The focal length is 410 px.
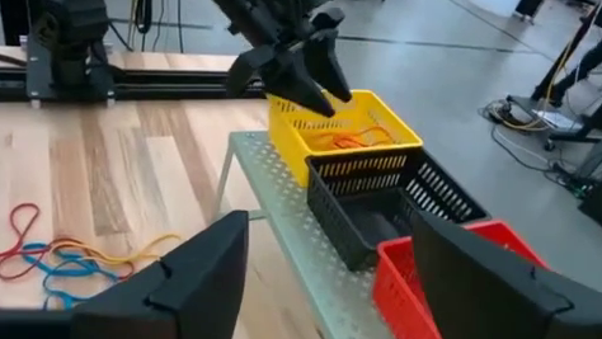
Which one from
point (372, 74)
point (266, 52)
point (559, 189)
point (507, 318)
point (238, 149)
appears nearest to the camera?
point (507, 318)

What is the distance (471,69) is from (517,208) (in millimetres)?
2149

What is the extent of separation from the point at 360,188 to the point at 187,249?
0.374 meters

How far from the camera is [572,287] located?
0.066 metres

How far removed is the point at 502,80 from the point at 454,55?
546 mm

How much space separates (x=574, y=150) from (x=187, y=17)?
3.212 metres

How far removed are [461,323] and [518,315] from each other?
0.78 inches

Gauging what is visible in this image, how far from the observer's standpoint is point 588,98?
11.806 feet

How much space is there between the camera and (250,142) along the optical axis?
47.5 cm

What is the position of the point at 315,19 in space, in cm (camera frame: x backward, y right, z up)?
(-45.6, 1.6, 16.7)

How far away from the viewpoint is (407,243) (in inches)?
13.11

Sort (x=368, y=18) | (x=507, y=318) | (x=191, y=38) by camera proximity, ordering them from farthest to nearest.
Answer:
(x=368, y=18) > (x=191, y=38) > (x=507, y=318)

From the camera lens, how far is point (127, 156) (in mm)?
600

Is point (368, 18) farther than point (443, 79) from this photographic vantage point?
Yes

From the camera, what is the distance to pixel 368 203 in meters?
0.453

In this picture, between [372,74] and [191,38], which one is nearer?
[191,38]

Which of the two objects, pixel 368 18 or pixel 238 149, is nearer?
pixel 238 149

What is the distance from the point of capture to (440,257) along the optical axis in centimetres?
9.0

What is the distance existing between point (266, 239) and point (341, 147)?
0.525ft

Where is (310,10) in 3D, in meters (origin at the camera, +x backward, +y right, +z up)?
(-0.398, 0.009, 0.155)

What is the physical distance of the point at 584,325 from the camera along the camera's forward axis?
53 millimetres

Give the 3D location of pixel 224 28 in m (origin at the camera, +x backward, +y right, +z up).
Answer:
(-3.336, -0.631, 1.155)

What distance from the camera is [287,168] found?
0.455 m
